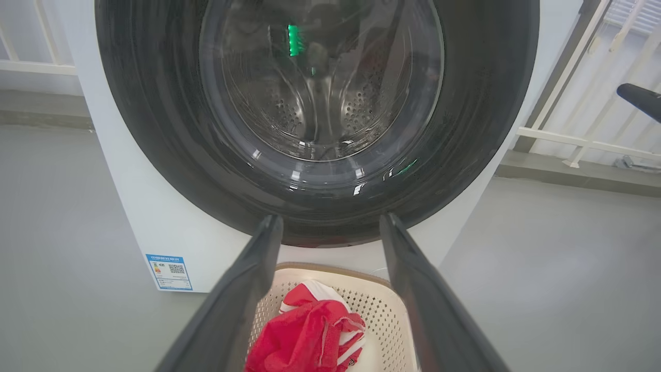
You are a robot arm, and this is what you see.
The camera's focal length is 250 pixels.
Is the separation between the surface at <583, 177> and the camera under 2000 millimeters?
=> yes
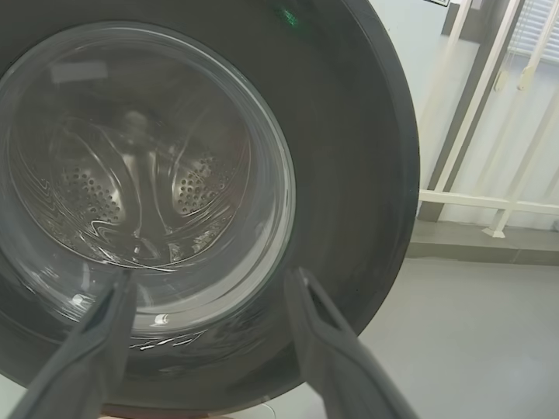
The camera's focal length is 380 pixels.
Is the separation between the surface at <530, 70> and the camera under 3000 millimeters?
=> yes
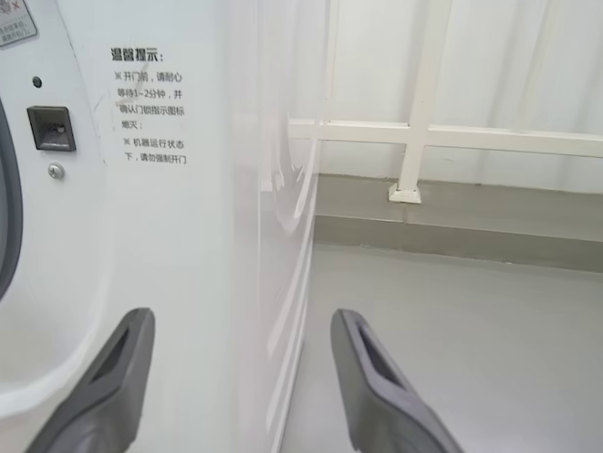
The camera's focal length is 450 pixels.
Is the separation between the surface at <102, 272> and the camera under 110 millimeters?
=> no
